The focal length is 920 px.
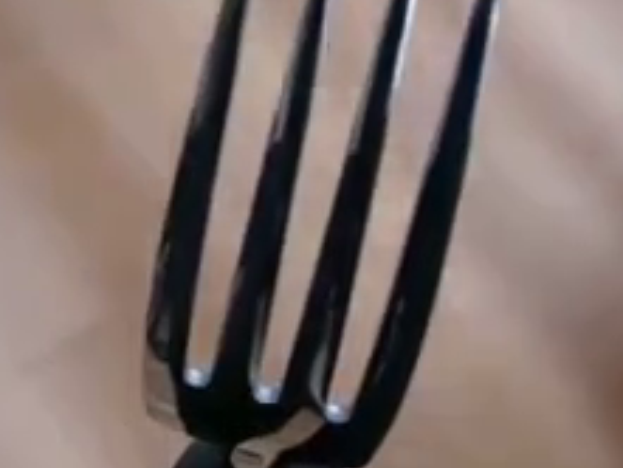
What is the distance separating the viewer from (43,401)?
0.798ft

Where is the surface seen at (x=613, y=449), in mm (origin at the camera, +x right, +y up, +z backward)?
(83, -61, -267)

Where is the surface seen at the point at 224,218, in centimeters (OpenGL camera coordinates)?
(-2.7, 0.4, -27.3)

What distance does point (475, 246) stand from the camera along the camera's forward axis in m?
0.28

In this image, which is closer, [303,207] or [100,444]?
[100,444]

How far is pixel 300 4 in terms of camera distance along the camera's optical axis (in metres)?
0.30

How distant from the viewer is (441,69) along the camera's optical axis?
30.1 cm

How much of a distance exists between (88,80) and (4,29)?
0.104 ft

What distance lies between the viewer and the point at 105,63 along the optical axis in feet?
0.92

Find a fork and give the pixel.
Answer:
(342, 221)

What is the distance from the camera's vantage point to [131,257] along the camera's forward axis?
0.26 meters

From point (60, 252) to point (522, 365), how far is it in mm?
136

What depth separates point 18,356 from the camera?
24.6 cm

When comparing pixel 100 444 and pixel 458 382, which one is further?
pixel 458 382

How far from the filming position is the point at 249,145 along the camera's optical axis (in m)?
0.28

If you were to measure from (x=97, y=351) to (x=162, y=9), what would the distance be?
11.1 centimetres

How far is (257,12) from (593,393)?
0.15 m
